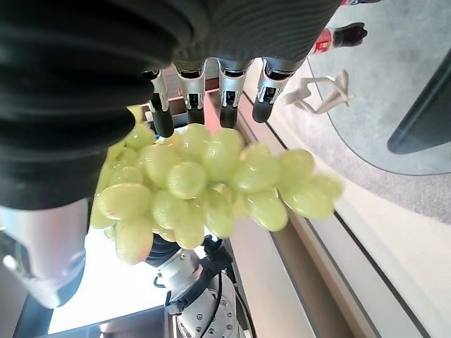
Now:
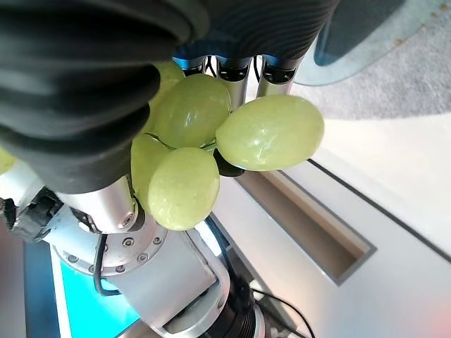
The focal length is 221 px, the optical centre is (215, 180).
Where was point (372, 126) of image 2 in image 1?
[430, 225]
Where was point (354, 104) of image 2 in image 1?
[417, 196]
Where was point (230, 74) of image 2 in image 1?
moved
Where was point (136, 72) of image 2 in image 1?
on the gripper
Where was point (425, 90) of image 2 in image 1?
out of view
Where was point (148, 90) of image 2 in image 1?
on the gripper
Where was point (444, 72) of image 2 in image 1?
out of view
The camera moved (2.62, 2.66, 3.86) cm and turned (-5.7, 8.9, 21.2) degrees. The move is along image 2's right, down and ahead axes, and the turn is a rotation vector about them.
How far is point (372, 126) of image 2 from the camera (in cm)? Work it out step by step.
In image 1: (430, 225)
Lens distortion: small
With the camera's turn undone = (430, 225) rotated by (5.7, -8.9, -21.2) degrees = (370, 134)
Disparity in y = 134 - 126 = 8 px, too small to triangulate
Depth by eye ≈ 100.4 cm
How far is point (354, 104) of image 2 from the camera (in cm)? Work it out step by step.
In image 1: (417, 196)
Lens distortion: small
With the camera's turn undone = (417, 196) rotated by (5.7, -8.9, -21.2) degrees = (353, 113)
Disparity in y = 113 - 104 = 9 px, too small to triangulate
Depth by eye ≈ 101.1 cm
